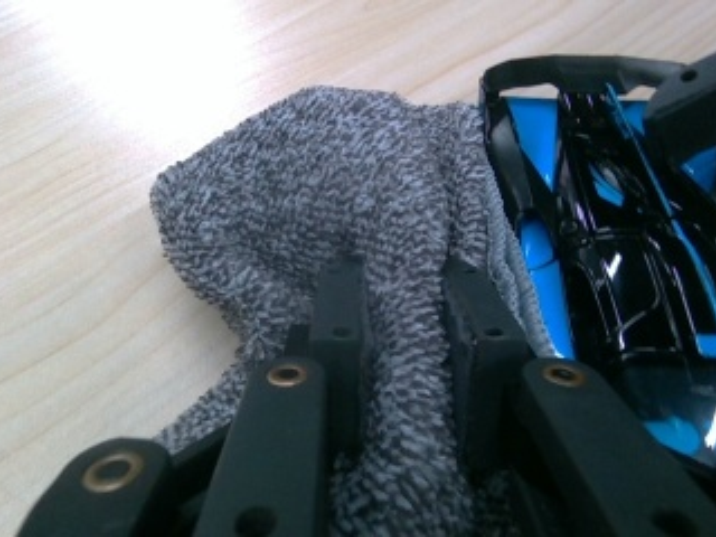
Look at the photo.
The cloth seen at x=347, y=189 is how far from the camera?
9 cm
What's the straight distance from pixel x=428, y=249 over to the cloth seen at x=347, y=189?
2 cm
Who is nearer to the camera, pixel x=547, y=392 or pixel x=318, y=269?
pixel x=547, y=392
